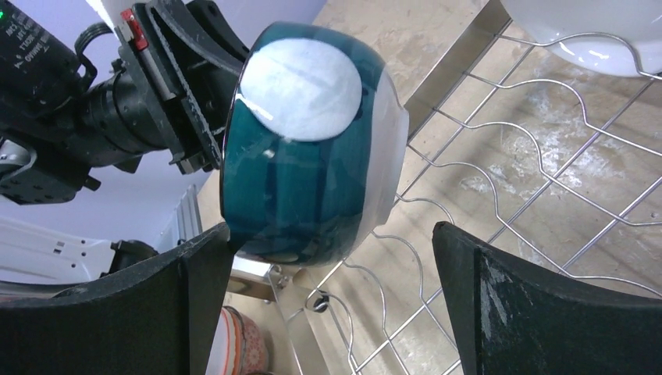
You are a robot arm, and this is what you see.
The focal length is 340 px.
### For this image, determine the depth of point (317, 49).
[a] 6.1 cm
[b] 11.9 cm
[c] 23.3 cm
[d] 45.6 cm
b

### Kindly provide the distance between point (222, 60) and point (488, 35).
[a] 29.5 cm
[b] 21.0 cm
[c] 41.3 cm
b

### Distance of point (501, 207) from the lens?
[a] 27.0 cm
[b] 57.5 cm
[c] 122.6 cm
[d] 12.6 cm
a

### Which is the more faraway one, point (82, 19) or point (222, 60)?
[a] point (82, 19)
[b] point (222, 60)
a

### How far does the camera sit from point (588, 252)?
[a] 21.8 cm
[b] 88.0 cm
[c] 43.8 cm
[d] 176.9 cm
a

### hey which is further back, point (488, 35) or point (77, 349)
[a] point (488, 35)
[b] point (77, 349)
a

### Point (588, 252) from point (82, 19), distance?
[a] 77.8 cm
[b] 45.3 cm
a

